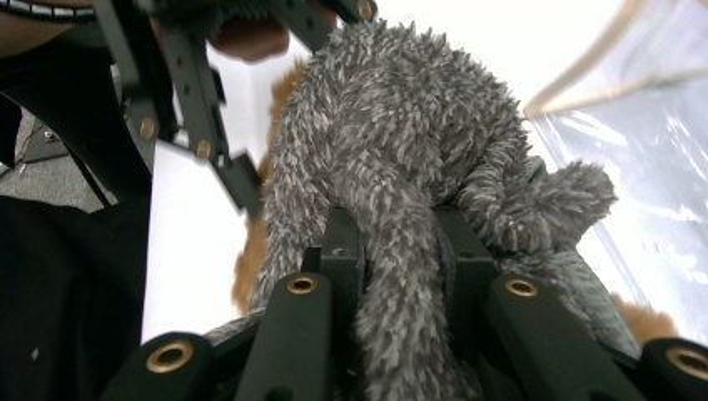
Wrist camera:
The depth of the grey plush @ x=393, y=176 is eighty-five millimetres.
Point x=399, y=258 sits seventy-five millimetres from the camera.
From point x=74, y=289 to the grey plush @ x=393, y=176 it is three hundred three millimetres.
